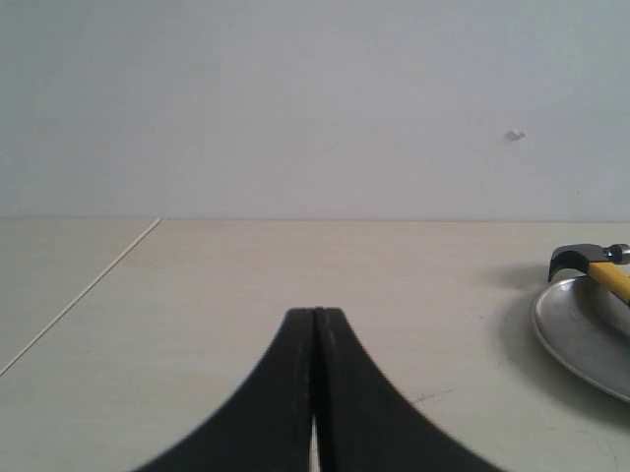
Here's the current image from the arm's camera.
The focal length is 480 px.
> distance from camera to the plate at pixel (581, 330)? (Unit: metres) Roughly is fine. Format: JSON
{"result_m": 0.45}
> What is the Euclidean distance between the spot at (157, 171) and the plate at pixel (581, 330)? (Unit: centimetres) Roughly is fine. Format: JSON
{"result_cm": 57}
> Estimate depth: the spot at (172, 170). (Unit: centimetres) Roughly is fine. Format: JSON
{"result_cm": 71}
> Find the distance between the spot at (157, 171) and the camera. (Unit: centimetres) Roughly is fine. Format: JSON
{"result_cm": 72}
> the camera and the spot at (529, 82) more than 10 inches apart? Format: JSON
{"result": true}
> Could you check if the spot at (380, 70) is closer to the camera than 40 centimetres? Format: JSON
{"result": false}
